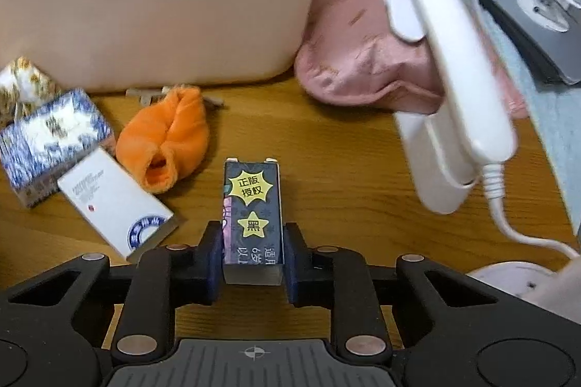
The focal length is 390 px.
So to get the dark box seen at (251, 217) to the pink pouch, are we moving it closer to the camera or farther from the camera?
=> Farther.
To bring the dark box seen at (251, 217) to the pink pouch, should the robot move it toward the left or the right side of the image?
=> Right.
Going by the picture alone, is the white phone handset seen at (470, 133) up or down from the dark box seen at (251, 217)? One word.
=> Up.
The dark box seen at (251, 217) narrower than 0.037m? (yes/no)
=> Yes.
To get to the dark box seen at (251, 217) in this view, which way must the white phone handset slide, left or right?
=> Left.
The dark box seen at (251, 217) is the goal: which vertical direction on screen gets the pink pouch there?
=> Down.
